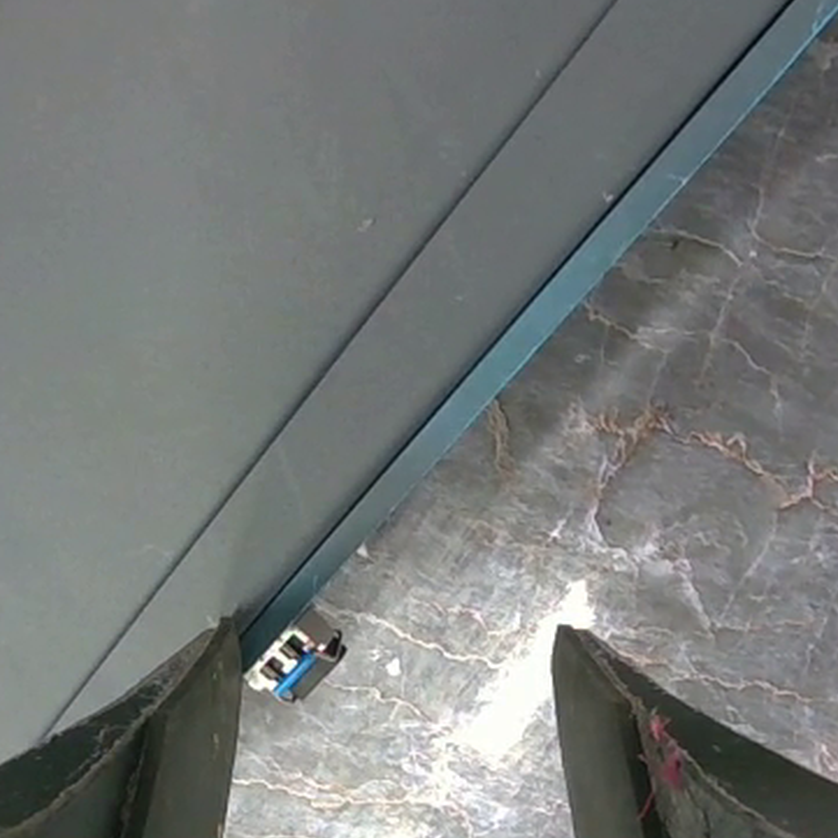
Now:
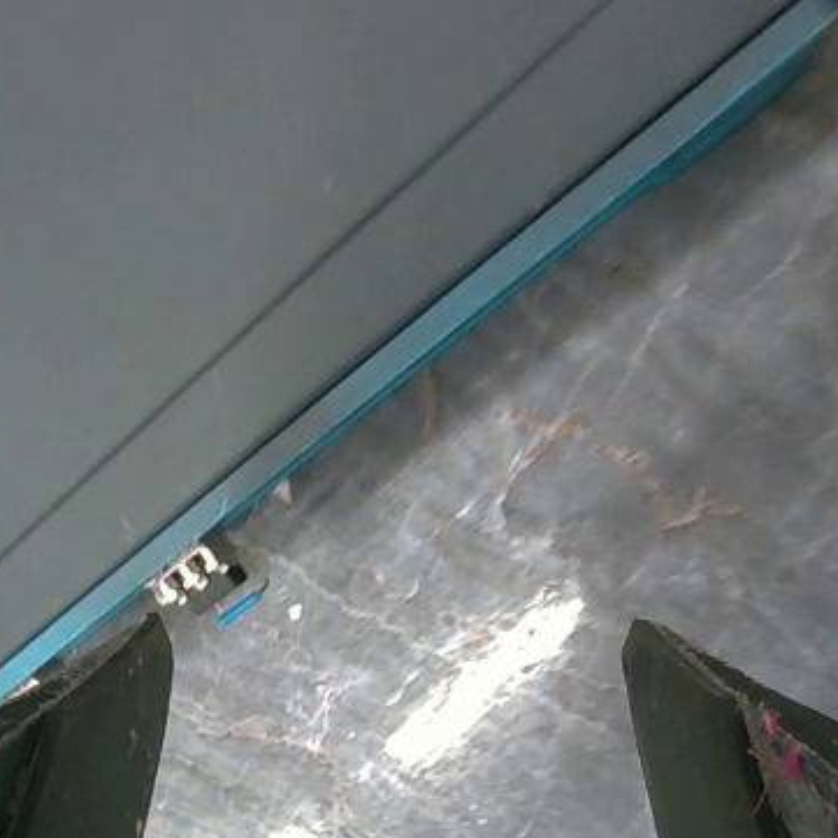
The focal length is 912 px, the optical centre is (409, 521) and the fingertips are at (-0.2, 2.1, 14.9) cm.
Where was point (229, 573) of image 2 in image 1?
[327, 651]
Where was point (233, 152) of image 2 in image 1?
[254, 206]
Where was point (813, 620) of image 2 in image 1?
out of view
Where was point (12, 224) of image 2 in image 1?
[30, 332]
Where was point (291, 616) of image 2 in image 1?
[390, 673]
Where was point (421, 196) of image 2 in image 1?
[473, 214]
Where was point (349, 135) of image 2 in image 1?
[381, 163]
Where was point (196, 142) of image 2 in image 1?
[212, 204]
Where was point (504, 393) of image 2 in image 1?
[578, 399]
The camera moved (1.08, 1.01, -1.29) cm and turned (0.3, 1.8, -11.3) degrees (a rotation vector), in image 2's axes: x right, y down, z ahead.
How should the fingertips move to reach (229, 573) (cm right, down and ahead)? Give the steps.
Match in image 1: (327, 651)
Lens distortion: small
Without the rotation = (327, 651) rotated by (-0.3, -1.8, 11.3) degrees = (274, 635)
Disparity in y = 635 - 573 = 62 px
Pixels from centre = 635 - 521 = 114 px
Depth = (focal length * move down - pixels from centre * move ahead) / disparity = (912 * 1.01 - 114 * (-1.29)) / 62 = (921.12 - (-147.06)) / 62 = 1068.18 / 62 = 17.2 cm
Right of the camera = (x - centre x) * depth / focal length = (229 - 409) * 17.2 / 912 = -3.4 cm
Down from the camera = (y - centre y) * depth / focal length = (573 - 521) * 17.2 / 912 = 1.0 cm
From the fingertips = (right, down, depth) - fingertips = (-3.4, 1.0, 17.2) - (-0.2, 2.1, 14.9) = (-3.2, -1.1, 2.3) cm
Would closing now pinch that exact spot? no
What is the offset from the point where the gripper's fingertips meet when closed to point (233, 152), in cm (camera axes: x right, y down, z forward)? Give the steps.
Match in image 1: (254, 206)
Lens distortion: small
Without the rotation = (254, 206) rotated by (-0.3, -1.8, 11.3) degrees = (289, 183)
Disparity in x = 289 - 233 = 56 px
Pixels from centre = 289 - 409 = -120 px
Depth = (focal length * move right - pixels from centre * move ahead) / disparity = (912 * 1.08 - (-120) * (-1.29)) / 56 = (984.96 - 154.8) / 56 = 830.16 / 56 = 14.8 cm
Right of the camera = (x - centre x) * depth / focal length = (233 - 409) * 14.8 / 912 = -2.9 cm
Down from the camera = (y - centre y) * depth / focal length = (152 - 521) * 14.8 / 912 = -6.0 cm
From the fingertips = (right, down, depth) - fingertips = (-2.9, -6.0, 14.8) - (-0.2, 2.1, 14.9) = (-2.7, -8.1, -0.1) cm
Would closing now pinch that exact spot? no
